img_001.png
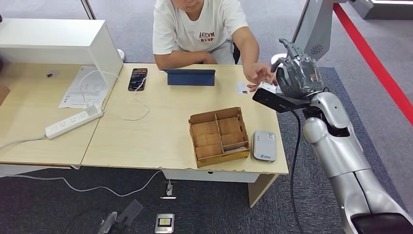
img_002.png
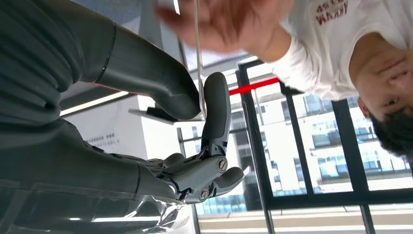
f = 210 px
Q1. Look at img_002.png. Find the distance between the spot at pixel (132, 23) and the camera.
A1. 1.89 m.

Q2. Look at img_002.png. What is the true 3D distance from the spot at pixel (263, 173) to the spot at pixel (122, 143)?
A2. 2.34 m.

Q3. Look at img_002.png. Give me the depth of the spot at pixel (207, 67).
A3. 3.63 m.

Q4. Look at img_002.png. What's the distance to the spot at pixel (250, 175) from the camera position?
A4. 3.75 m.

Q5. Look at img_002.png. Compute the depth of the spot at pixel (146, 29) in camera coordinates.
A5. 1.32 m.

